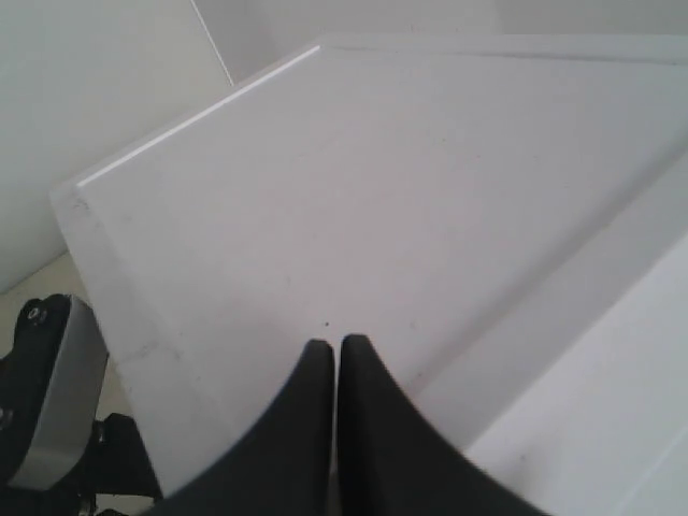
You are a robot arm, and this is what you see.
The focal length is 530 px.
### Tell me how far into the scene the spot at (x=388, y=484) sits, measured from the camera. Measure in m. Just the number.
0.065

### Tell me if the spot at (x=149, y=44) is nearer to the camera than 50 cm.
No.

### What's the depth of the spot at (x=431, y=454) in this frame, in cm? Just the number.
7.4

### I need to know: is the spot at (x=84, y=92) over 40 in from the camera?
No.

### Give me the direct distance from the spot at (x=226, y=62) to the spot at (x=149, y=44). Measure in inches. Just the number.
5.7

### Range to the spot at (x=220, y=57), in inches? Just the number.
35.6

